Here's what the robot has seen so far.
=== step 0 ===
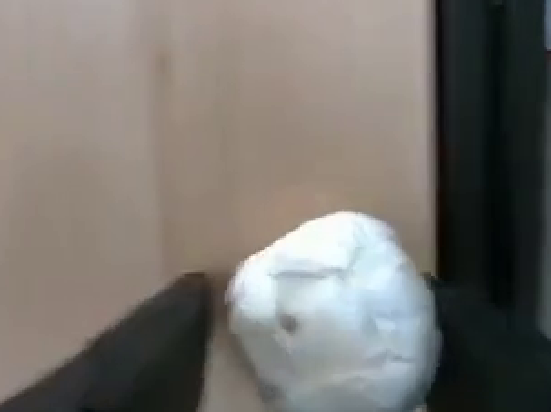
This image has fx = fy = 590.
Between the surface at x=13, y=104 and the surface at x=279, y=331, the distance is 6 centimetres.
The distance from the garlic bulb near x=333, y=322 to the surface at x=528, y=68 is 6 centimetres.
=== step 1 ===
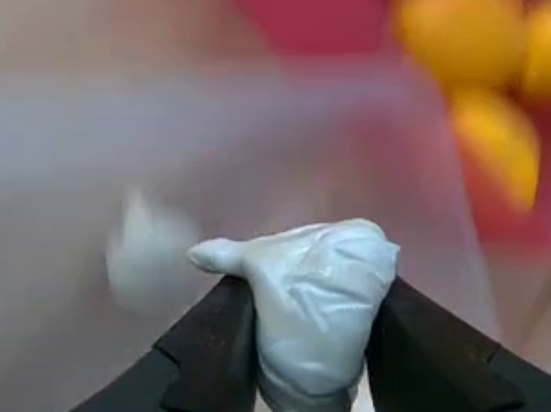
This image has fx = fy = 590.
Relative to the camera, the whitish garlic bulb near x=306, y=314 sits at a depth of 9 centimetres.
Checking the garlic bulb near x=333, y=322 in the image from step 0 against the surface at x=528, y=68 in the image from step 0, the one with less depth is the garlic bulb near x=333, y=322 in the image from step 0.
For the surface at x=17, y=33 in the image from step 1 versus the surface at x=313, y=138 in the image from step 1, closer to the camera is the surface at x=17, y=33 in the image from step 1.
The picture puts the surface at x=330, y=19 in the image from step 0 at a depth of 11 centimetres.
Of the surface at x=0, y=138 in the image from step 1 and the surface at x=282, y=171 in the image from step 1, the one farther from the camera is the surface at x=282, y=171 in the image from step 1.
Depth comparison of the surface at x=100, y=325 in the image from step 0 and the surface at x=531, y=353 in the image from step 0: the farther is the surface at x=100, y=325 in the image from step 0.
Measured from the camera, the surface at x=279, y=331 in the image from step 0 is 9 centimetres away.
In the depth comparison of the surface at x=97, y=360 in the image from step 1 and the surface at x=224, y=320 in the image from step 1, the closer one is the surface at x=224, y=320 in the image from step 1.
